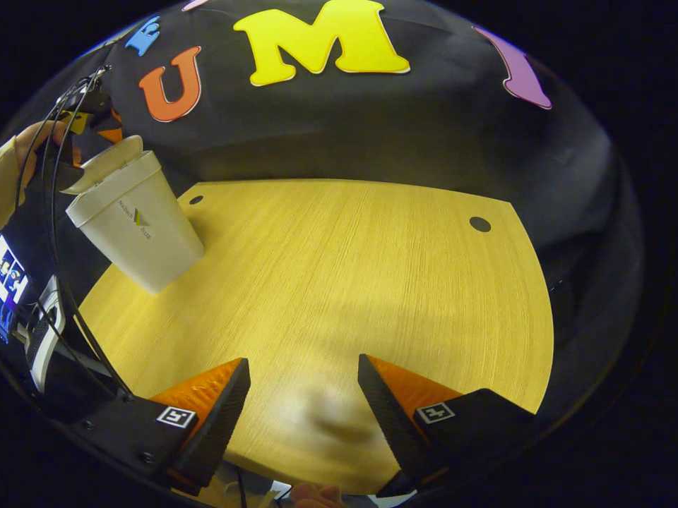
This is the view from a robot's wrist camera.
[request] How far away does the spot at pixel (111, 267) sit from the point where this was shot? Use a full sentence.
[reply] The spot at pixel (111, 267) appears at a camera distance of 46.6 cm.
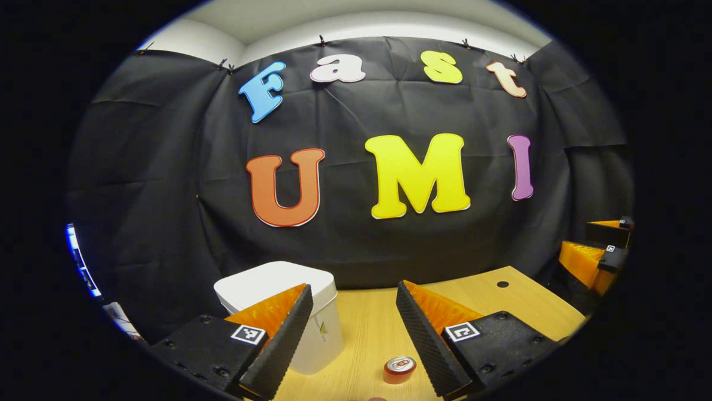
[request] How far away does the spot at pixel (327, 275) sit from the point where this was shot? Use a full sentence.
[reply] The spot at pixel (327, 275) appears at a camera distance of 34.1 cm.
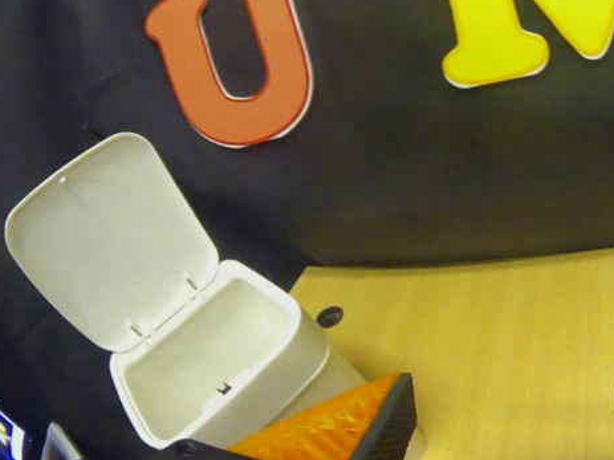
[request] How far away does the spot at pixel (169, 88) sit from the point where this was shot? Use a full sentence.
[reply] The spot at pixel (169, 88) appears at a camera distance of 65.2 cm.
